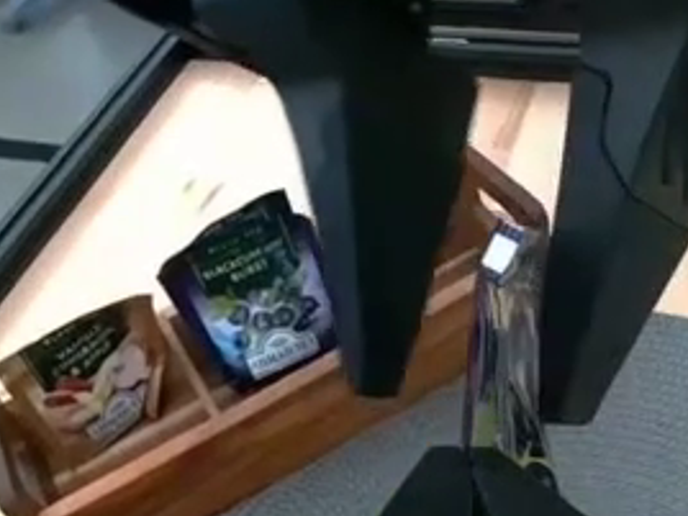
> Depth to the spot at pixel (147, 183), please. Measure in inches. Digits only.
20.5
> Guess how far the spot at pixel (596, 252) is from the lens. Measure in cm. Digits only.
11.9
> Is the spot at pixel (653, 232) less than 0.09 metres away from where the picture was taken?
no
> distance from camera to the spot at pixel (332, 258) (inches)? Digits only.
6.0
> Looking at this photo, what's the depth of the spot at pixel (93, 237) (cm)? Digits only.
49.4
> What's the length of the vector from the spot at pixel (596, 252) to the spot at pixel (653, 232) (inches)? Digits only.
0.5
